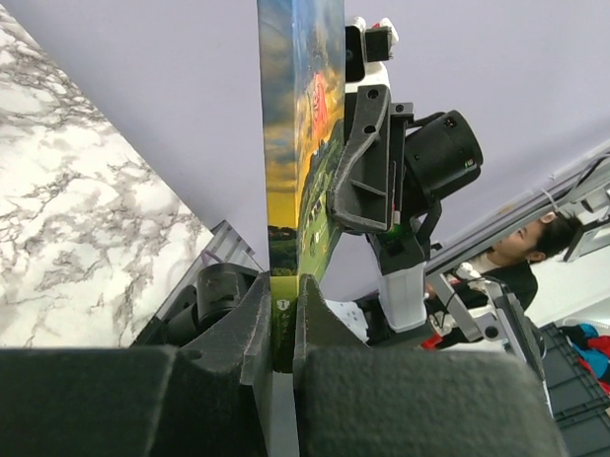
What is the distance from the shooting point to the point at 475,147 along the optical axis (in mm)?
320

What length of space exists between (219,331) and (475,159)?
298 millimetres

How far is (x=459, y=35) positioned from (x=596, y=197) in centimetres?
34.6

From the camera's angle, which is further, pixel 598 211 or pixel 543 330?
pixel 543 330

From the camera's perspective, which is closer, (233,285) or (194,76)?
(233,285)

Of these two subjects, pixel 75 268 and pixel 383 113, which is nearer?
pixel 383 113

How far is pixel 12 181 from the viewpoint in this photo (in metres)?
0.447

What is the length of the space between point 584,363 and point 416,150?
8.006 feet

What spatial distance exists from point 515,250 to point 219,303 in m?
1.272

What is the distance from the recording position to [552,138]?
0.623m

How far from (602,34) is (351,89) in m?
0.500

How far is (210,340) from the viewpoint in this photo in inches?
3.28

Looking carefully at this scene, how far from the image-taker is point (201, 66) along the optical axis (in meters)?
0.640

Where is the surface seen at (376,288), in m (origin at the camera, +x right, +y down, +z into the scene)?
(0.144, 0.121, 0.774)

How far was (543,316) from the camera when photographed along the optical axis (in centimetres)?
249.2

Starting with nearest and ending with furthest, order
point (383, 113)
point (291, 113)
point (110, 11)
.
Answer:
point (291, 113), point (383, 113), point (110, 11)

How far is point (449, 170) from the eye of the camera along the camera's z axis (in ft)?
1.084

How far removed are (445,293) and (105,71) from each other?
73.2 centimetres

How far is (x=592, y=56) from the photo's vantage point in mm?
564

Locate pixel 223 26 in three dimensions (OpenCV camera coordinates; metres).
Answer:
(-0.128, -0.319, 0.610)

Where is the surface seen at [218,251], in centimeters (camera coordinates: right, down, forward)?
(-15.7, 4.2, 70.6)

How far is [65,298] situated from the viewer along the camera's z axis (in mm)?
420

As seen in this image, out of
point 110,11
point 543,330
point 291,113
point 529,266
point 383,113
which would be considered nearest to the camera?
point 291,113
